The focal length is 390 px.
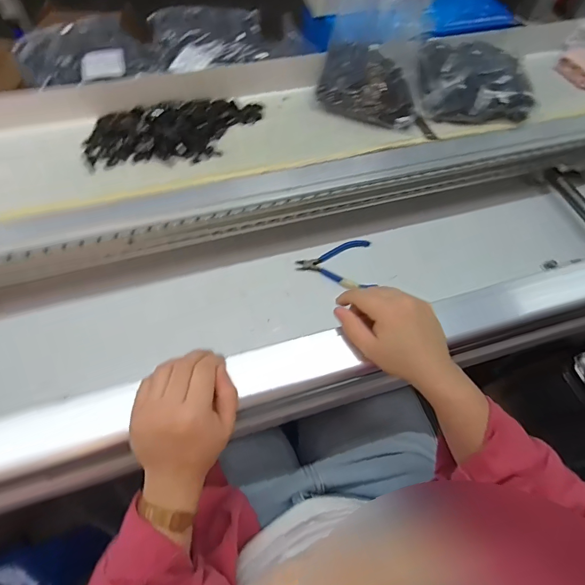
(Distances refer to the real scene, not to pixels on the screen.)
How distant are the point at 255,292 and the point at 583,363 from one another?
2.073 feet

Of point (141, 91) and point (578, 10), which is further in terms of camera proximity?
point (578, 10)

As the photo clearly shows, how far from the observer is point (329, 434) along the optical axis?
544 millimetres

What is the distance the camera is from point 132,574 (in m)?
0.302

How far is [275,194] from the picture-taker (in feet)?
1.569

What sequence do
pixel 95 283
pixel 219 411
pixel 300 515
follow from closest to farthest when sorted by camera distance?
1. pixel 219 411
2. pixel 300 515
3. pixel 95 283

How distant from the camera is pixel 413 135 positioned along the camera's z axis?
1.785 ft

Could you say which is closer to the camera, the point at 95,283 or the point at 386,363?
the point at 386,363

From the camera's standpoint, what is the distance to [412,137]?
54.4 centimetres

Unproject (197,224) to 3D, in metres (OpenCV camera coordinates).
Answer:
(-0.117, -0.084, 0.469)

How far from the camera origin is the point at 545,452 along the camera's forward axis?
36.0cm

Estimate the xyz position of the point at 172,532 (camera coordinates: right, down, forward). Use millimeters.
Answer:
(-96, 189, 314)

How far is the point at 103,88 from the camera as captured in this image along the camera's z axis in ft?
1.613

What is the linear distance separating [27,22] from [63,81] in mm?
640

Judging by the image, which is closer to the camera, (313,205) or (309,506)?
(309,506)

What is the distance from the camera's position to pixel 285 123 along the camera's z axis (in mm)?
543

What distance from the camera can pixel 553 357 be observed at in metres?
0.765

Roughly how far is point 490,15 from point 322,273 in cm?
49.3

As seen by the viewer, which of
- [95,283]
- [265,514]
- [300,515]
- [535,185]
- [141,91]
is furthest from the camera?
[535,185]

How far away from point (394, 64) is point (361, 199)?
21.3cm

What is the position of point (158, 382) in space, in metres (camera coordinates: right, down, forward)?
(-0.111, 0.074, 0.322)

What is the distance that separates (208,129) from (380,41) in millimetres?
278

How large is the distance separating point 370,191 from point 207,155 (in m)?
0.220
